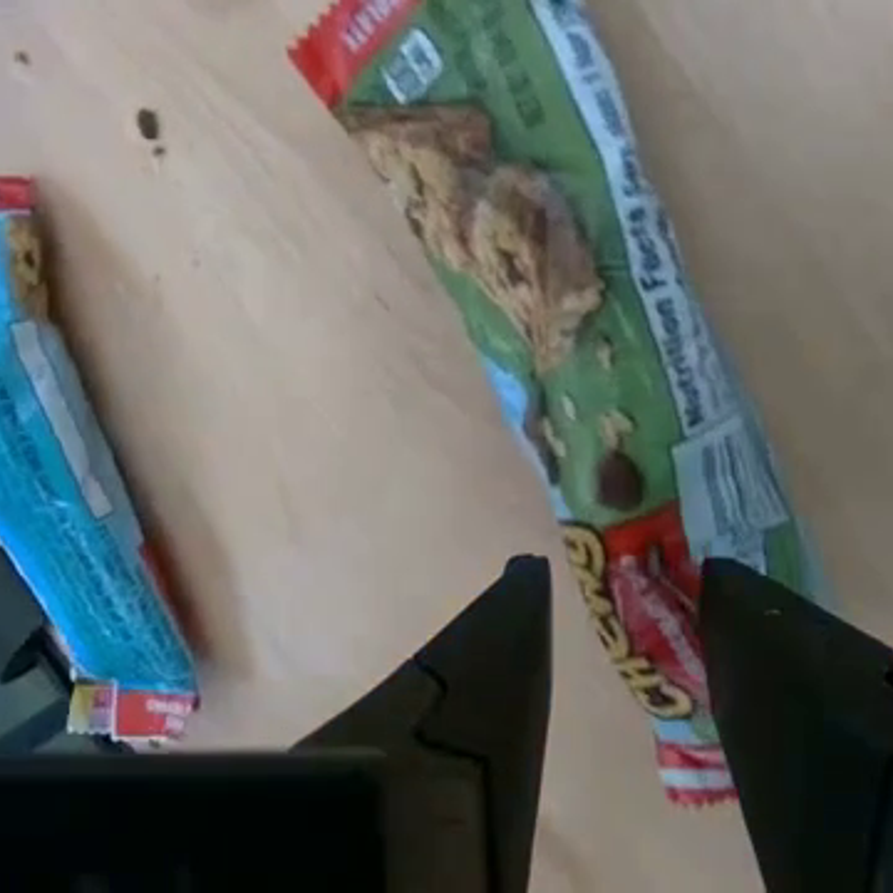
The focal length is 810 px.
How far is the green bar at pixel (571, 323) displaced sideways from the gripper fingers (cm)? left by 0.7 cm
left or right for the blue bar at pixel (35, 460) left
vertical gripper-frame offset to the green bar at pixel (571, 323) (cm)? up by 3.5 cm
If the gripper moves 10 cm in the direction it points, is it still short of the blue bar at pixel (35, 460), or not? no
